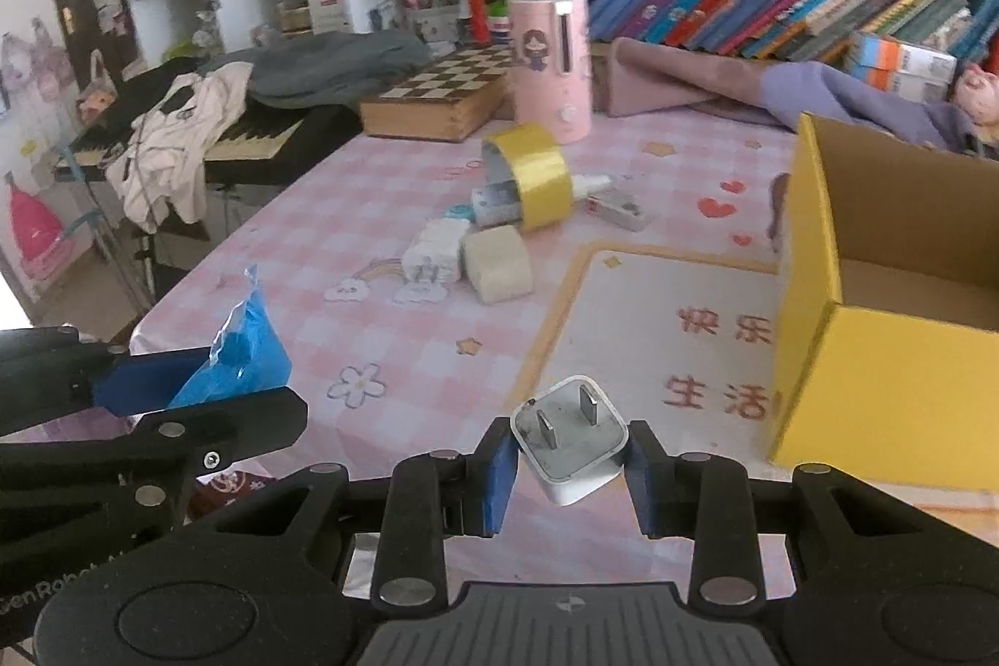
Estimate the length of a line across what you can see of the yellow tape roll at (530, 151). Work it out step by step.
Actual size ≈ 8.3 cm
Opposite edges: (512, 128), (546, 224)
Size in pixels = √((546 - 512)² + (224 - 128)²) = 102 px
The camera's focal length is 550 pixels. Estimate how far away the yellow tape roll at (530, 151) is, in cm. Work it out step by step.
Distance from the camera = focal length · actual size / size in pixels = 550 · 8.3 / 102 = 44.8 cm
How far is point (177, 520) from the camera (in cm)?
8.4
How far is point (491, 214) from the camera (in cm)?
44.8
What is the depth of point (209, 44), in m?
0.983
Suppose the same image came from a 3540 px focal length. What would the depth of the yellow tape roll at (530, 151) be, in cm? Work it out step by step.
Distance from the camera = focal length · actual size / size in pixels = 3540 · 8.3 / 102 = 288.1 cm
